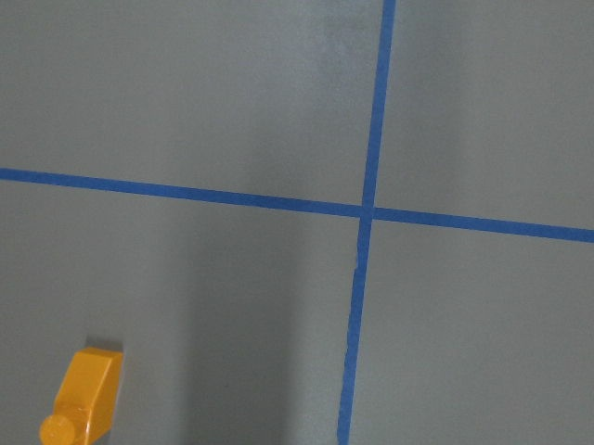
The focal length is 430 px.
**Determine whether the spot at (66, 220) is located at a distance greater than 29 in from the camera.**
No.

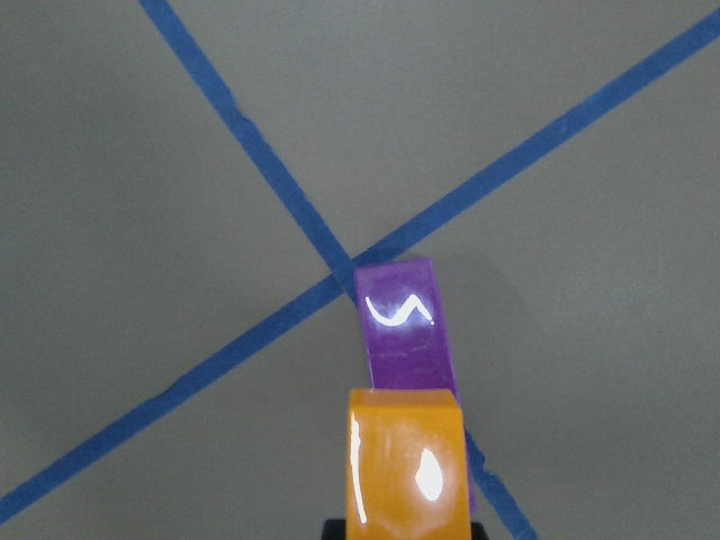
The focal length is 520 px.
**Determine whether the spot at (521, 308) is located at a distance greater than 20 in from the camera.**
No.

